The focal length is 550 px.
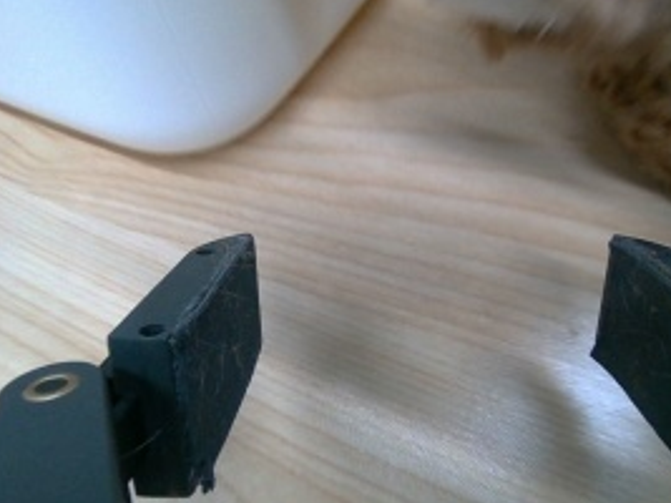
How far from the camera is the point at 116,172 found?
15.6cm

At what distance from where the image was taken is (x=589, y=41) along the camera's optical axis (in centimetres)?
10.3

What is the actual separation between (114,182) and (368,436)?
0.319ft

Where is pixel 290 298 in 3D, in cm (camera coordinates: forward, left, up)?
(13.0, 1.0, -1.1)

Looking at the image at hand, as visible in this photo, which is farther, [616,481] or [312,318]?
[312,318]

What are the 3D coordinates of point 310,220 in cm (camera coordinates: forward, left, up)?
(14.0, 0.6, 0.8)

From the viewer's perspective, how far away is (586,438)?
0.108 m

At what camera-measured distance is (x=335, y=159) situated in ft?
0.490

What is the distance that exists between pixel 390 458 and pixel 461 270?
0.152 ft

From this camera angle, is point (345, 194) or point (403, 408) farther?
point (345, 194)

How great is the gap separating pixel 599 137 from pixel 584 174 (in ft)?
0.047

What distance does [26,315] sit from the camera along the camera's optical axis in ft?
0.446

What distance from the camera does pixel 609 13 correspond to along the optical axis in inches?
3.78

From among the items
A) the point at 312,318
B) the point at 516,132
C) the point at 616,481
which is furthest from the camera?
the point at 516,132

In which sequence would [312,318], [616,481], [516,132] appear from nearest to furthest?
[616,481]
[312,318]
[516,132]

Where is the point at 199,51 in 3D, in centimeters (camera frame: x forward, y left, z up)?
(12.6, 3.0, 4.5)

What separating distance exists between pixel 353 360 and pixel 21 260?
0.089 meters

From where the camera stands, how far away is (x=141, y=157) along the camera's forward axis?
15.8 centimetres

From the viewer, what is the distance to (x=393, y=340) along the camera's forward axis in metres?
0.122

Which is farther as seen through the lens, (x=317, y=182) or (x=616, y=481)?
(x=317, y=182)

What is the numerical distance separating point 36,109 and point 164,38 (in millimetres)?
56

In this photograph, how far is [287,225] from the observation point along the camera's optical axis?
14.0 centimetres
